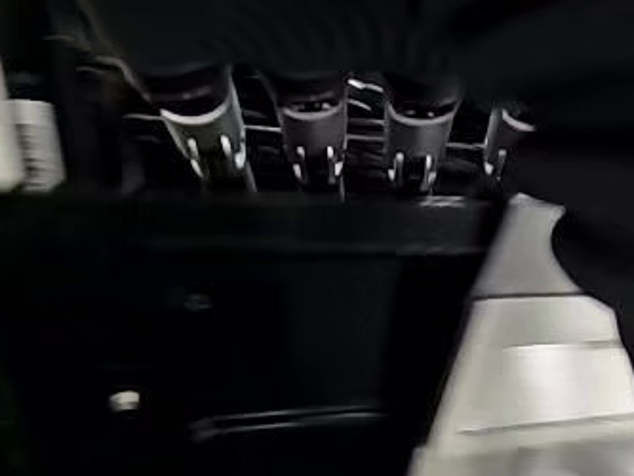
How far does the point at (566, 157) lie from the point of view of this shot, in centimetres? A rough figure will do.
About 6 centimetres.
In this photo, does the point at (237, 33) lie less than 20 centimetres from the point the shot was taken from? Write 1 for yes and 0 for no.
1
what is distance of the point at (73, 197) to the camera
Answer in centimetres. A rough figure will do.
About 13 centimetres.
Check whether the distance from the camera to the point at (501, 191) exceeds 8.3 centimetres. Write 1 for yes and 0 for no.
1
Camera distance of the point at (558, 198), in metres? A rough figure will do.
About 0.07 metres.
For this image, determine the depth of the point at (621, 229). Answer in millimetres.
About 60 millimetres.
